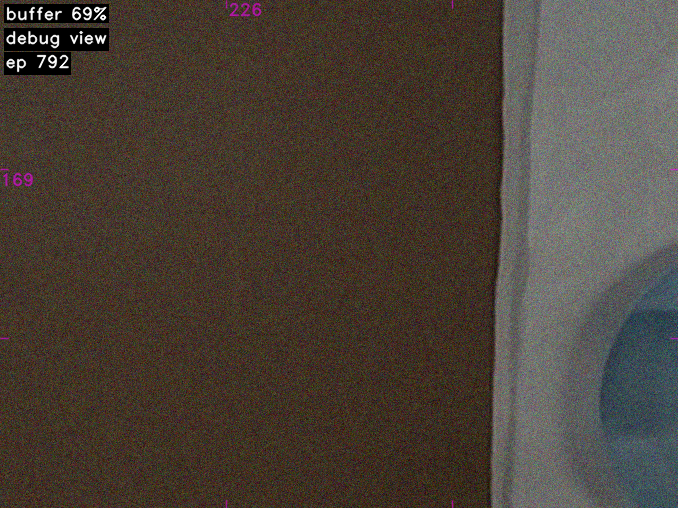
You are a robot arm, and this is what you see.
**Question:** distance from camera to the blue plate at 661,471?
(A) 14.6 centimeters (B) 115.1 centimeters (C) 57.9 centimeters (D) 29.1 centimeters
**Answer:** (C)

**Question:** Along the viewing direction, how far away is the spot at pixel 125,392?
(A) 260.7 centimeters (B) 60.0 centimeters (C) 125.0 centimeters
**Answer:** (B)

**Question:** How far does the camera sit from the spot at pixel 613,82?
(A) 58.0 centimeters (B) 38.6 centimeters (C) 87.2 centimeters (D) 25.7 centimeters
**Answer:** (A)

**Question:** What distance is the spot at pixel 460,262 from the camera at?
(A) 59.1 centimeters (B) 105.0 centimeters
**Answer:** (A)

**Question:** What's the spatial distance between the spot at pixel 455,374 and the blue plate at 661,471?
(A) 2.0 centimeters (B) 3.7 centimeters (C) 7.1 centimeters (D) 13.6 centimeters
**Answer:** (D)

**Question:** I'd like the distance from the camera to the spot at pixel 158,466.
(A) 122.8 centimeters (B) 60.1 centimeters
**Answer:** (B)

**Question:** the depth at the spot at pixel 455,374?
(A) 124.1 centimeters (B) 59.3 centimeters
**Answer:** (B)

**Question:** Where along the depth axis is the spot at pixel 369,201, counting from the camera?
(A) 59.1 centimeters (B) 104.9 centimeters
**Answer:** (A)

